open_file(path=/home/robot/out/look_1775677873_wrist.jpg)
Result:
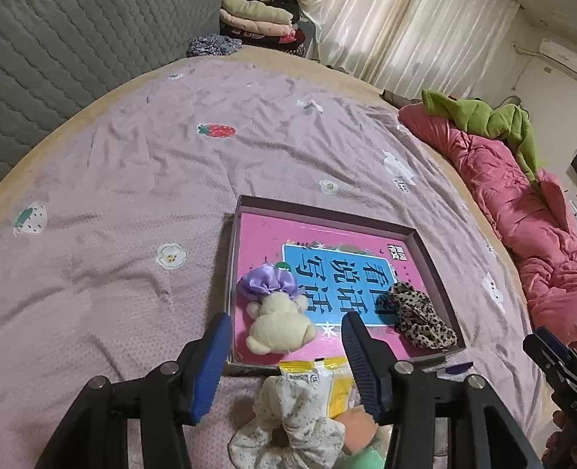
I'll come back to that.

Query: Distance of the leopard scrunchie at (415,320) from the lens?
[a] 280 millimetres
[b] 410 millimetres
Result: a
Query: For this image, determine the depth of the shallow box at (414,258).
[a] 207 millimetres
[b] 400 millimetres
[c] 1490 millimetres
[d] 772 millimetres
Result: b
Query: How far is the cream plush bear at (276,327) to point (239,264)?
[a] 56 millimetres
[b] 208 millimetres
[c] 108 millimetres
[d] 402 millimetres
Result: c
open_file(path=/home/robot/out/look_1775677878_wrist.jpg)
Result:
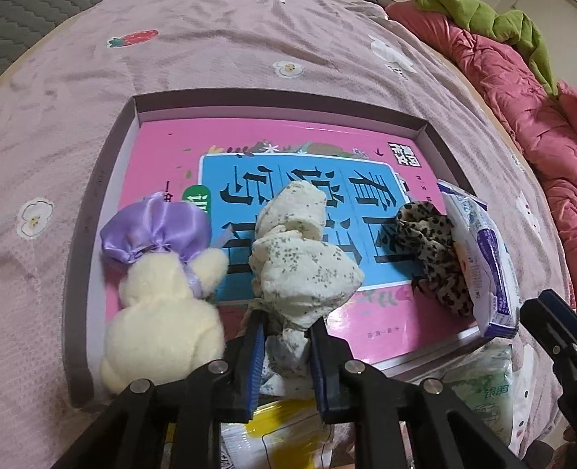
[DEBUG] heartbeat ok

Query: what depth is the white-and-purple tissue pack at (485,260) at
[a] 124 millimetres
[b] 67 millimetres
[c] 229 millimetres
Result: a
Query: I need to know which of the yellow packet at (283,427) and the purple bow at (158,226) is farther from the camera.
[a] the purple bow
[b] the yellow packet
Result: a
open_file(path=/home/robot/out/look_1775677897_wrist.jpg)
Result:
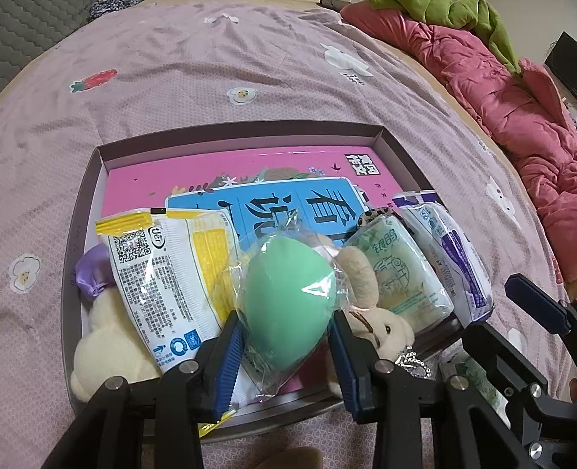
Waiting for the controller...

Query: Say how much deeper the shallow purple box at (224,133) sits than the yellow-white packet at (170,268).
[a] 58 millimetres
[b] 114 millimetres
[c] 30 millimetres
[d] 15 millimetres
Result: b
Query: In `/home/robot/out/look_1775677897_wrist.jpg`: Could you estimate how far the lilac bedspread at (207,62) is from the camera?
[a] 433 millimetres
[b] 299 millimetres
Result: b
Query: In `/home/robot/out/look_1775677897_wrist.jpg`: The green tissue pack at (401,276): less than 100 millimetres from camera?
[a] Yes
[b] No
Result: b
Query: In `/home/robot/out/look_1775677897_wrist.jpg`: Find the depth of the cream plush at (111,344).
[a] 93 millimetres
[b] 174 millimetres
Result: a
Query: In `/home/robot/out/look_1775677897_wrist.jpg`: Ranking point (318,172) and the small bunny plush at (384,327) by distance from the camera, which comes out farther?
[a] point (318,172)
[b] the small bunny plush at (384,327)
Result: a
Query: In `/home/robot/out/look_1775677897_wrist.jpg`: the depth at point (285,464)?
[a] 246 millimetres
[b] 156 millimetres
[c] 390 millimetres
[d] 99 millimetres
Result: d
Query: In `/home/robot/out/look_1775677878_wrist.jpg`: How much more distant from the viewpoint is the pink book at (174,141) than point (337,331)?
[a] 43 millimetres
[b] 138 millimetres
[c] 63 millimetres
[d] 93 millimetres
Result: a
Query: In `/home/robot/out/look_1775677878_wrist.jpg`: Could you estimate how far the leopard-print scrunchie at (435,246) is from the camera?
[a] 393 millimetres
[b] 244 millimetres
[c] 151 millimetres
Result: c
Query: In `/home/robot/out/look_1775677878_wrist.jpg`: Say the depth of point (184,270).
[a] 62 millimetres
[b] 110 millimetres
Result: b
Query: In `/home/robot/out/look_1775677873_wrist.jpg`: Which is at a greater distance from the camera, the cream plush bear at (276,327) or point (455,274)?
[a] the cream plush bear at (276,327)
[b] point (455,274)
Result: b
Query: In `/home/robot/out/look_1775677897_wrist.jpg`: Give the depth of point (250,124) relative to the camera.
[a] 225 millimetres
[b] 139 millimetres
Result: a
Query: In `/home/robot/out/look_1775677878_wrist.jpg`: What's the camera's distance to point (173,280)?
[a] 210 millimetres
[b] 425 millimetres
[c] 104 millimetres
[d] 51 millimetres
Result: c
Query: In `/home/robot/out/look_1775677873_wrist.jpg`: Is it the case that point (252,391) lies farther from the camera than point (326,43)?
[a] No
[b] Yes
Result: a
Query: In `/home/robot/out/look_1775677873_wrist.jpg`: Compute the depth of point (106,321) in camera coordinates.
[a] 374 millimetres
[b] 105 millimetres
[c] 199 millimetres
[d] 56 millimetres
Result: c
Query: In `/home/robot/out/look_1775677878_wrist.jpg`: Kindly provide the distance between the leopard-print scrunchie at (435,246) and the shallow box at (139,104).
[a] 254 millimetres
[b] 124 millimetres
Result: a
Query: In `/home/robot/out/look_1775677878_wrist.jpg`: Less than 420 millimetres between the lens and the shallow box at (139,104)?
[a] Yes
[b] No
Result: a
